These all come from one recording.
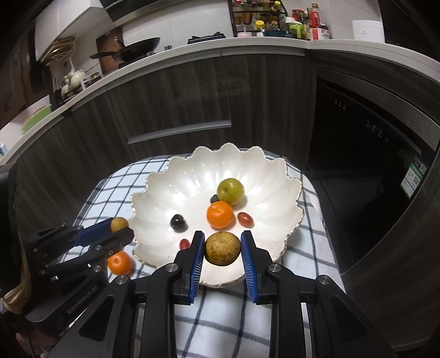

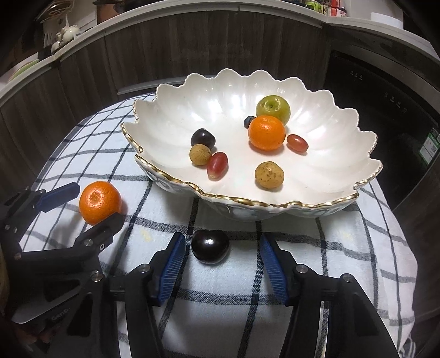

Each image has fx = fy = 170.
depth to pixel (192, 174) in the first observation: 36.0 cm
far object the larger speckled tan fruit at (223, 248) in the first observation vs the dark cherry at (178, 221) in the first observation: The dark cherry
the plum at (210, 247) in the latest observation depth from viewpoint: 11.3 cm
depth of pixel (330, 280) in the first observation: 6.2 cm
